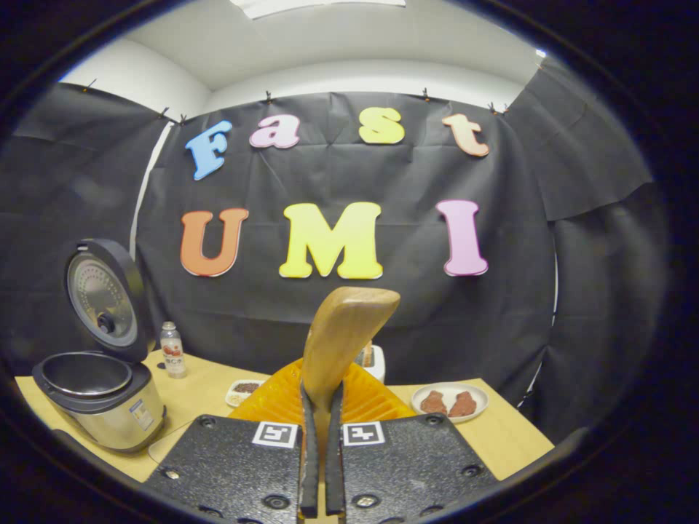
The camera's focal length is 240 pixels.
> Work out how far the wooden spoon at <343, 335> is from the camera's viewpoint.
8.2cm
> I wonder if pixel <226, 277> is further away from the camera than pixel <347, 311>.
yes
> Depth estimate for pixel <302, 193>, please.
82.9cm
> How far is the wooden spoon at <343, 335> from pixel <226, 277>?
82.1cm
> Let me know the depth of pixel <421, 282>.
74.2cm
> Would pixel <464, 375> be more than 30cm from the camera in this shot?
yes
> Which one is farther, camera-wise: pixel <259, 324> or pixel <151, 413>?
pixel <259, 324>
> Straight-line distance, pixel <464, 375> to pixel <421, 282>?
43.7cm
